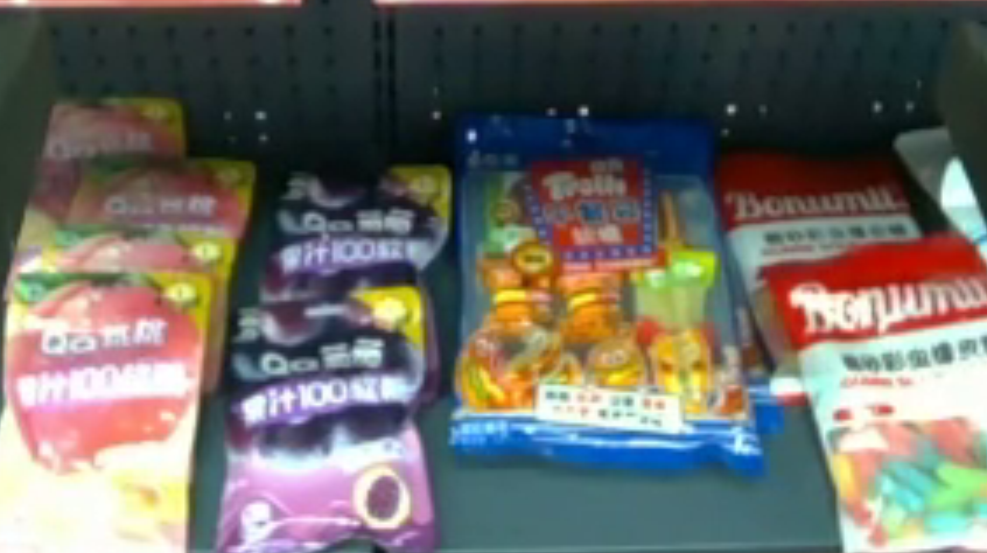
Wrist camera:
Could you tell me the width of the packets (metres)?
About 0.151 m.

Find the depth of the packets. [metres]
About 0.629 m.

